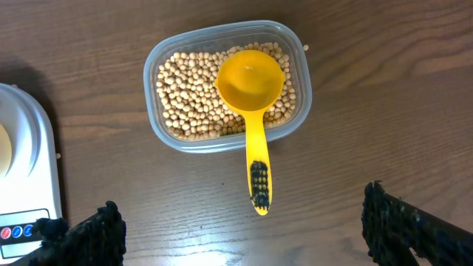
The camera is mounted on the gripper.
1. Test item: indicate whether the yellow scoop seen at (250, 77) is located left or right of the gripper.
right
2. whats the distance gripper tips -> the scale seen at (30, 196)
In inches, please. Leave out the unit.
12.3
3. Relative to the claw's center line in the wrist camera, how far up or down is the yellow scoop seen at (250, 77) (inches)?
up: 0.7
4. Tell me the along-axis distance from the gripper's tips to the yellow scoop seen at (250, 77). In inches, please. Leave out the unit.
7.0
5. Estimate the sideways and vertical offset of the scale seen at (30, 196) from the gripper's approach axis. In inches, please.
left: 9.6, down: 4.6
